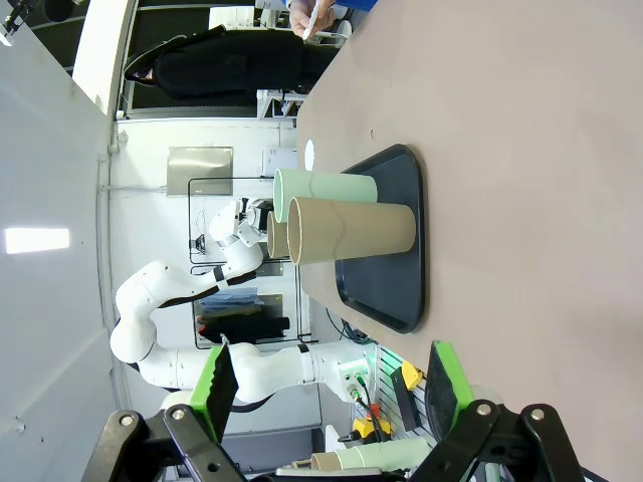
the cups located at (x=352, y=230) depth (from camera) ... 0.436 m
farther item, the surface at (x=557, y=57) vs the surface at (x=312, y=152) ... the surface at (x=312, y=152)
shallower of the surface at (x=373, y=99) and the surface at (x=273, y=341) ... the surface at (x=373, y=99)
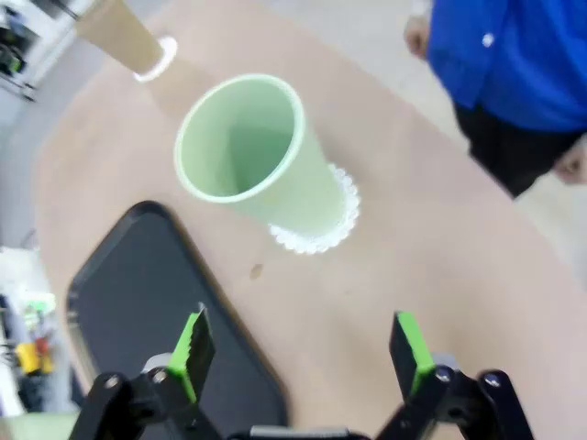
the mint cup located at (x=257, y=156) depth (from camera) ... 0.277 m
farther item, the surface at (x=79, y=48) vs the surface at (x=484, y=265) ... the surface at (x=79, y=48)
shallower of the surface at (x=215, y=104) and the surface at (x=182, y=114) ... the surface at (x=215, y=104)
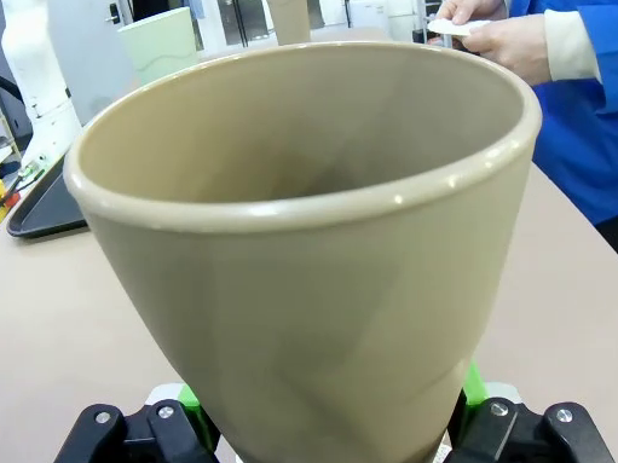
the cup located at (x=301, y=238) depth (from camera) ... 0.047 m
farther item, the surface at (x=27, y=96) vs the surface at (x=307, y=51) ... the surface at (x=27, y=96)
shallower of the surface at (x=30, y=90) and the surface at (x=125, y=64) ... the surface at (x=30, y=90)
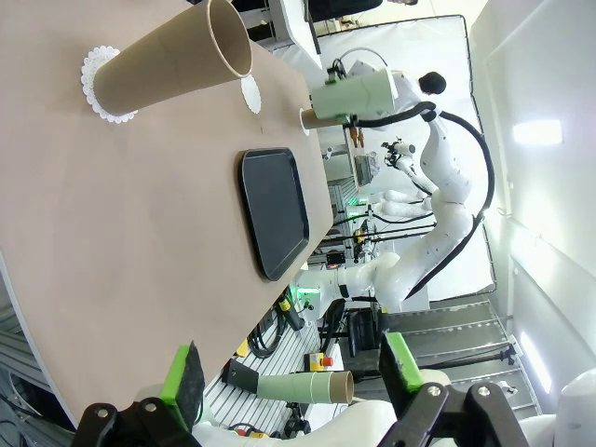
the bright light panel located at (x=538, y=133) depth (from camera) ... 2.718 m
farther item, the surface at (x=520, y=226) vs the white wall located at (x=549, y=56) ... the surface at (x=520, y=226)
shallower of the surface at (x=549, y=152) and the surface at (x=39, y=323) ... the surface at (x=39, y=323)
